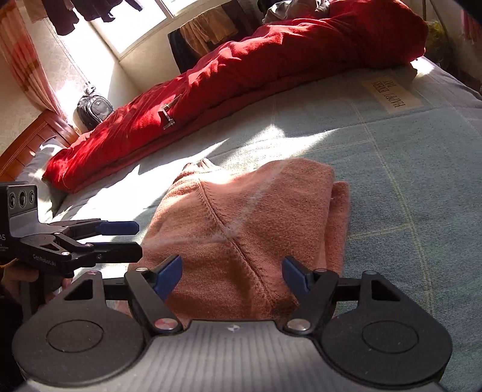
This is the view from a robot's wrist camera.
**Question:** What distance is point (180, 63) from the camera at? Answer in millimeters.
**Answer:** 1369

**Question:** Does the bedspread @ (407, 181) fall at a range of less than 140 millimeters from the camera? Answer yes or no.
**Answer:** no

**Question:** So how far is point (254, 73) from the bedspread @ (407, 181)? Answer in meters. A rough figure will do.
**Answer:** 0.40

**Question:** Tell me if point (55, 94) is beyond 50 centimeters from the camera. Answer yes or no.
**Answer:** yes

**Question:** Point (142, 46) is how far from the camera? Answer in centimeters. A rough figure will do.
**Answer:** 173

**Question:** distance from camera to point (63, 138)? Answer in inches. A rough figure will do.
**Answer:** 49

